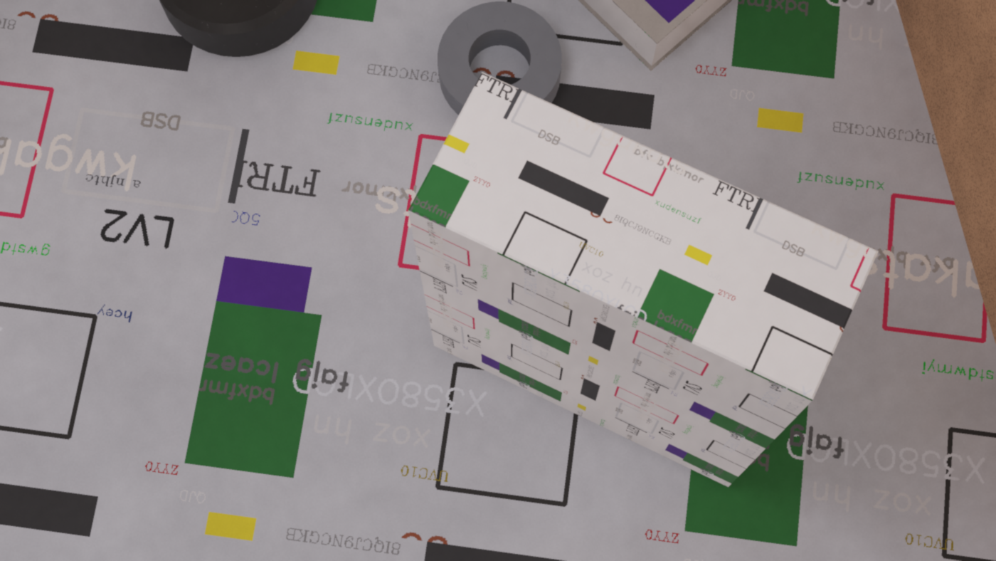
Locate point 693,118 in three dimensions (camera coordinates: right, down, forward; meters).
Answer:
(0.102, -0.084, 0.779)

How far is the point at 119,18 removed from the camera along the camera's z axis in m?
0.797

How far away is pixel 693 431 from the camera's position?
653 mm

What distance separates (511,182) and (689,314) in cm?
8.0

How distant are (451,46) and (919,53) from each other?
0.242 meters

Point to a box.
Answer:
[627, 281]

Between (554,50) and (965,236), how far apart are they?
22.9 centimetres

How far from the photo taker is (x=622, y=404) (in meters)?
0.669

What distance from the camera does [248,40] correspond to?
2.523 ft

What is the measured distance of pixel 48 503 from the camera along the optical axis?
0.725 metres

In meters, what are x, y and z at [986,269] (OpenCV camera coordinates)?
(0.241, -0.005, 0.739)

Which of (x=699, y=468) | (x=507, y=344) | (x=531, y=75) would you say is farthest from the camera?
(x=531, y=75)

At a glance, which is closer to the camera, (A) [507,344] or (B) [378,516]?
(A) [507,344]

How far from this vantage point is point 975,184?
734 mm

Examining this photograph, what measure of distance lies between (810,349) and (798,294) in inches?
0.81

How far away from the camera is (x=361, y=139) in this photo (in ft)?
2.549

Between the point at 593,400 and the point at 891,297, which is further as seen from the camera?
the point at 891,297

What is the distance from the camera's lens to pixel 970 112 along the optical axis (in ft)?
2.373
